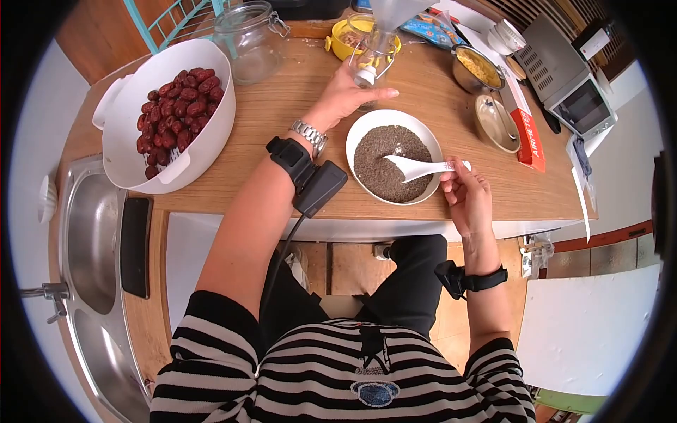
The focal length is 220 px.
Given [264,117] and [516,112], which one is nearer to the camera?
[264,117]

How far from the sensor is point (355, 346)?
0.218m

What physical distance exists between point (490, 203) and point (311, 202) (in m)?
0.234

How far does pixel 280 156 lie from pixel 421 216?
0.210 metres

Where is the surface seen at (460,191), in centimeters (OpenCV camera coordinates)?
(17.9, -2.0, 28.3)

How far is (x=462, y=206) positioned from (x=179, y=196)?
0.421 m

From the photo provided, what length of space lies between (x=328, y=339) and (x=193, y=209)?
0.836 ft

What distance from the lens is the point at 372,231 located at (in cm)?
101.3

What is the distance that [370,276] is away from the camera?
1.000m

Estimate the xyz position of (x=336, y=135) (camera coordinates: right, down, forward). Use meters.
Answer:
(-0.002, -0.103, 0.311)

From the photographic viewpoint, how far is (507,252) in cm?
118.8

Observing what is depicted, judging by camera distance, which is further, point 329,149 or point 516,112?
point 516,112

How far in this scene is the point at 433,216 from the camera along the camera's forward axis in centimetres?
30.4

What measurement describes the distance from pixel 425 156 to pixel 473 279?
20.0 cm

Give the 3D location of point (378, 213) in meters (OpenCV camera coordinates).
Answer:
(0.055, 0.011, 0.293)

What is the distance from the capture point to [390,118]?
0.310 metres

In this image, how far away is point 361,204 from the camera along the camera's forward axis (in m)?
0.294

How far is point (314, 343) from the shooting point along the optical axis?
0.209 metres

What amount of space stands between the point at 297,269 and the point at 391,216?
67.4cm

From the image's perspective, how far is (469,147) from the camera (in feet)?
1.115
